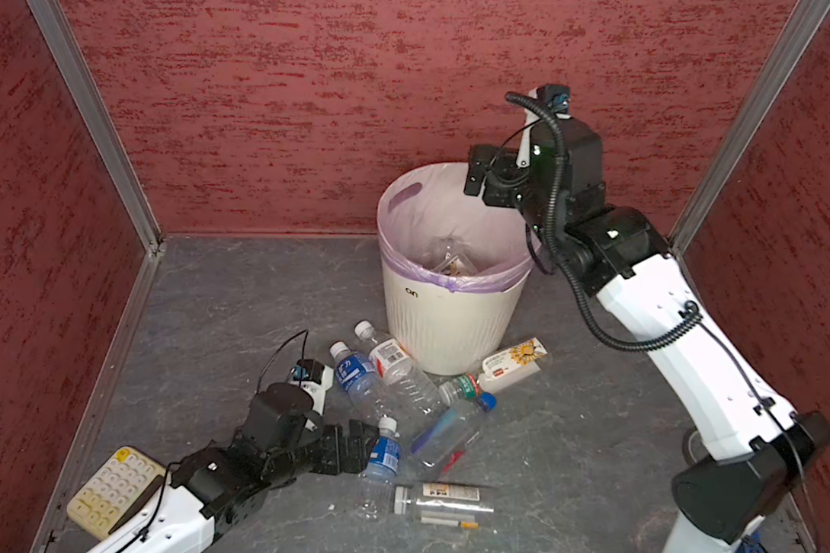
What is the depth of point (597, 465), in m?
0.911
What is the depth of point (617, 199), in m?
1.186
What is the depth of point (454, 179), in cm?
94.7
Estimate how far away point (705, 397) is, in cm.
48.0
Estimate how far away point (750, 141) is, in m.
1.035
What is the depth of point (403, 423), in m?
0.959
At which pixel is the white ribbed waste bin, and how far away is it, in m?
(457, 334), 0.902 m
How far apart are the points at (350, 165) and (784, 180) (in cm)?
77.7
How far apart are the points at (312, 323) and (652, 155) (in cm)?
75.2
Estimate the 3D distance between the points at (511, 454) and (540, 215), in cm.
50.2
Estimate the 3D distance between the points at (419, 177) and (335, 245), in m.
0.362
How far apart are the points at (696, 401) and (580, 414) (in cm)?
51.2
